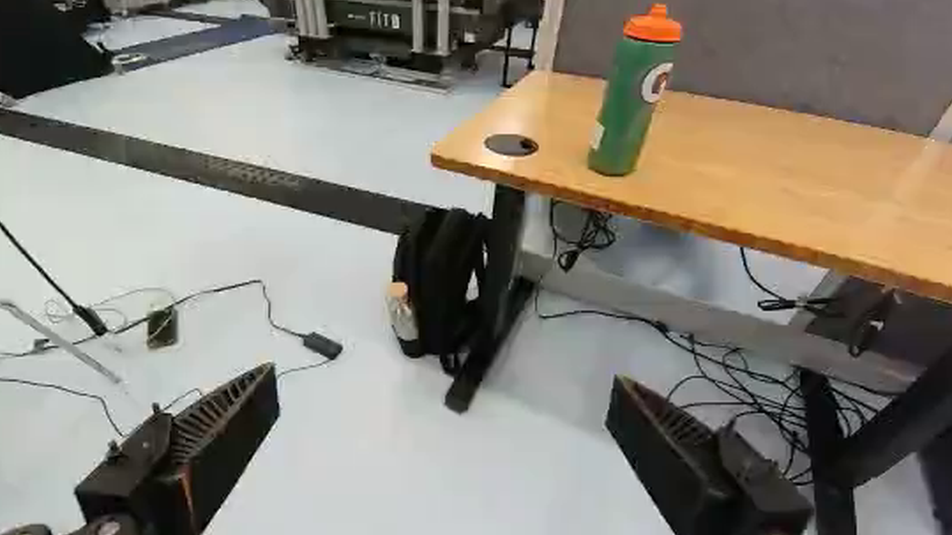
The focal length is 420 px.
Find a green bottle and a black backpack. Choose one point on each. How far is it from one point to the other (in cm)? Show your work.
Green bottle: pixel (631, 90), depth ≈ 55.5 cm
Black backpack: pixel (440, 286), depth ≈ 108.2 cm
Difference in the image plane ≈ 36.6 cm
Depth difference = 108.2 − 55.5 = 52.7 cm
Total distance = √(difference in the image plane² + depth difference²) = √(36.6² + 52.7²) = 64.2 cm
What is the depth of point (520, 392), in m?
1.154
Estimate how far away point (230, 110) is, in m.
2.680
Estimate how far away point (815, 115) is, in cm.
89.7
